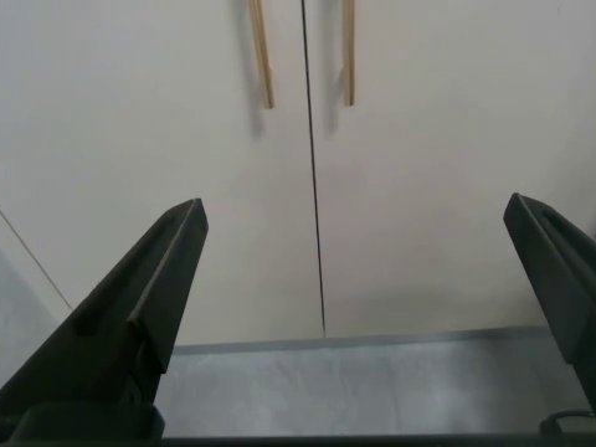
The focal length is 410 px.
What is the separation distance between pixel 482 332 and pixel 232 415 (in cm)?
49.7

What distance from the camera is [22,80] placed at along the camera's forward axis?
404 millimetres

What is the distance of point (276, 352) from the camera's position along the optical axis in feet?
2.629

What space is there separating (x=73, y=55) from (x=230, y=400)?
60.2 cm

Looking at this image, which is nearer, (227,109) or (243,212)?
(227,109)

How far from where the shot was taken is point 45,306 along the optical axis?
25.59 inches

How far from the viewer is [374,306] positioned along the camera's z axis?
62.7cm

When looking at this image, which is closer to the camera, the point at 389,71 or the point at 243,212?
the point at 389,71

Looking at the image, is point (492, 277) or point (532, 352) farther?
point (532, 352)

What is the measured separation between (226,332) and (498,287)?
17.32 inches

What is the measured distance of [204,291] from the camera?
1.993 feet

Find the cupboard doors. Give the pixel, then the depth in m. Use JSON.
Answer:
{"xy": [428, 186], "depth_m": 0.473}

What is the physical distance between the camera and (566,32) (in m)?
0.355

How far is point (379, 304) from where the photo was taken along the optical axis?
624 millimetres

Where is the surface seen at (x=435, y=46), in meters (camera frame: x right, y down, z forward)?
(0.128, -0.164, 0.367)

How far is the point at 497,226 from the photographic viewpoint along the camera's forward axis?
516 millimetres

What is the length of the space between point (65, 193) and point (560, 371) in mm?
863

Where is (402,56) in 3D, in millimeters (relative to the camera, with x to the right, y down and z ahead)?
(99, -157, 374)
